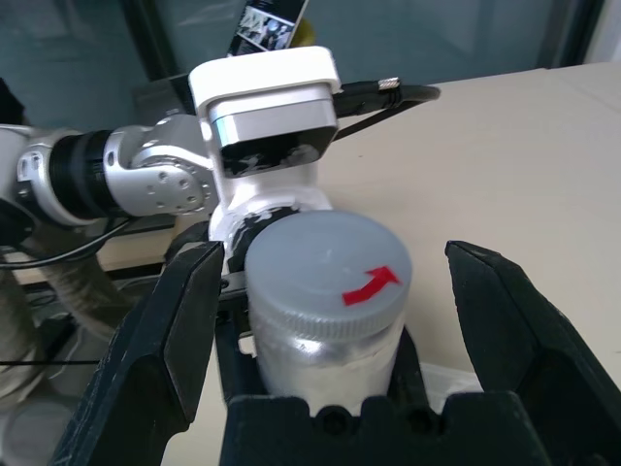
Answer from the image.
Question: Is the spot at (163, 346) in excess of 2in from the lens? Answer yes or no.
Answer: yes

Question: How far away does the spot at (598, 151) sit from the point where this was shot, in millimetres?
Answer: 479

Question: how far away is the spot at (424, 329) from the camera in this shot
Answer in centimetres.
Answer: 30

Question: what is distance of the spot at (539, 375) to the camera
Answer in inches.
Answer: 3

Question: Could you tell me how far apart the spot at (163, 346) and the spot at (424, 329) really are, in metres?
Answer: 0.27

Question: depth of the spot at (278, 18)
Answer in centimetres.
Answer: 59

